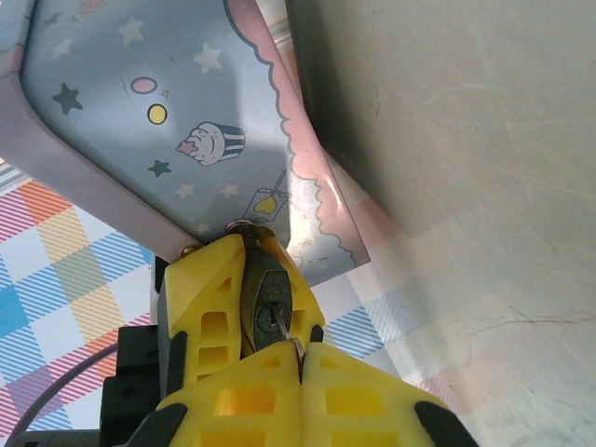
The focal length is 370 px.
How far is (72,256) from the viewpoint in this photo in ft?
2.385

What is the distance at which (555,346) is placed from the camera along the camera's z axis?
0.304 ft

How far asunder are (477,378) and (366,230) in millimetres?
117

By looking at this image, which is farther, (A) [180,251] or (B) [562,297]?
(A) [180,251]

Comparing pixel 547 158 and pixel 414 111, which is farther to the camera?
pixel 414 111

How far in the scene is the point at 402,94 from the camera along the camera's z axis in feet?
0.343

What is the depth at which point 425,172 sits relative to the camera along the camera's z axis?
0.384 feet

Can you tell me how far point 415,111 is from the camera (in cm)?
10.2

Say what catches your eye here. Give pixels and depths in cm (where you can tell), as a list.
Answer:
- cartoon tin (168, 112)
- padlock (265, 305): 12.8 cm
- key (283, 328): 12.8 cm

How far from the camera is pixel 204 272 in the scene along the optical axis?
0.130 metres

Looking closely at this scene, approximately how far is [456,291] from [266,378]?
9.8 centimetres

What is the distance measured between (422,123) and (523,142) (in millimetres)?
37

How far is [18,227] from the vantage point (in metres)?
0.737

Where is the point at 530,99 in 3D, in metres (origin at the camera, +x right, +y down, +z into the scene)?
(0.040, -0.021, 0.061)

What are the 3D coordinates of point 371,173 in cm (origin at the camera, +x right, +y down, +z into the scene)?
(3.7, -2.5, 17.6)

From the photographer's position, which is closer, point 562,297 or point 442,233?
point 562,297

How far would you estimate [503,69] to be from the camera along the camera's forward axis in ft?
0.208
